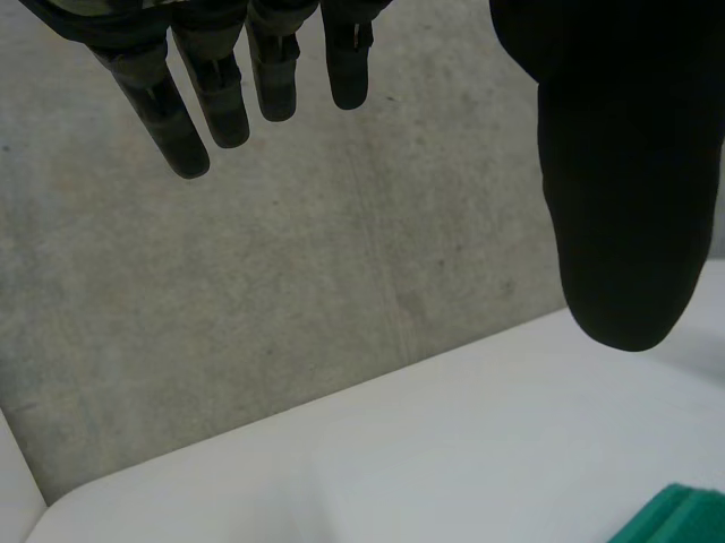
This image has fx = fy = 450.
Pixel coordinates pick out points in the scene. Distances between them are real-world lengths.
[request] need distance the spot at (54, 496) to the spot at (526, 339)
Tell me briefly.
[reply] About 0.74 m.
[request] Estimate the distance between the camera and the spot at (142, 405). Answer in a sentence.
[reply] I'd say 0.65 m.
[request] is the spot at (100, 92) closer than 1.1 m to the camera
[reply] yes
